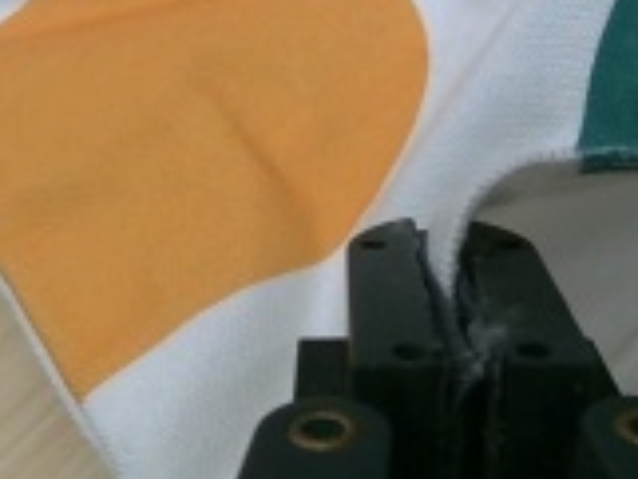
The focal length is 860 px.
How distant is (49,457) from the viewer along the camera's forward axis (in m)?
0.178

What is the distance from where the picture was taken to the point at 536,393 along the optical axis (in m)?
0.076

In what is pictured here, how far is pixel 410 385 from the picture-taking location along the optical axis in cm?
7.9

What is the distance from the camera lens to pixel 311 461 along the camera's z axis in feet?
0.223
